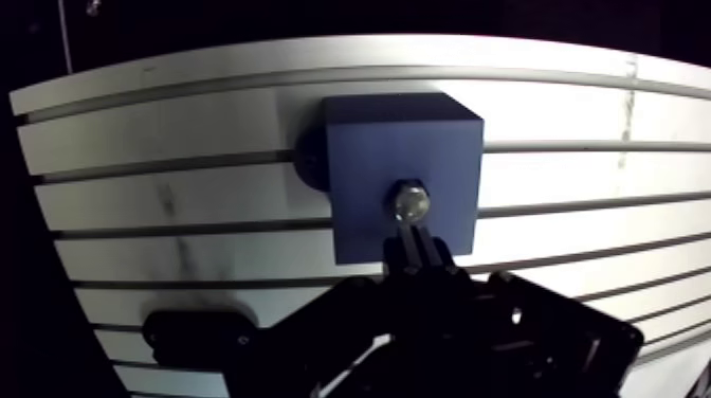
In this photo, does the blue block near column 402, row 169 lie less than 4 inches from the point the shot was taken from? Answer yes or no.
no
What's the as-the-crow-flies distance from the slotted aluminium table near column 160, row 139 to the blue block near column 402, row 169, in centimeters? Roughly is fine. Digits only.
16
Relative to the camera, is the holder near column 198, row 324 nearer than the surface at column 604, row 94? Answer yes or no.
no
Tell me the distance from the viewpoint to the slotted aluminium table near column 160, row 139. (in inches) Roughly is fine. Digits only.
10
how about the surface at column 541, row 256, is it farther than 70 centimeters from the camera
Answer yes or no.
no
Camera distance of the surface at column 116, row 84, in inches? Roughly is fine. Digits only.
9
